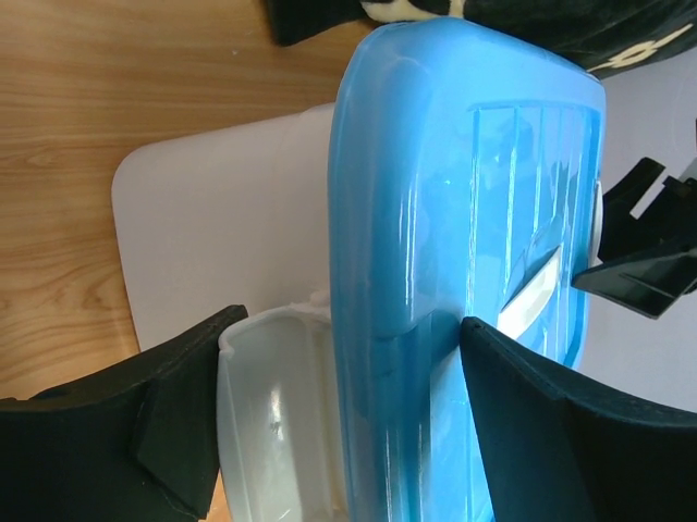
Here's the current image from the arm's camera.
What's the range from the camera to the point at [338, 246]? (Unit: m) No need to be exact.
roughly 0.10 m
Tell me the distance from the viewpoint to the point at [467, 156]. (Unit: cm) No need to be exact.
roughly 12 cm
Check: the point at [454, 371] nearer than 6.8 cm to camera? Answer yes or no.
no
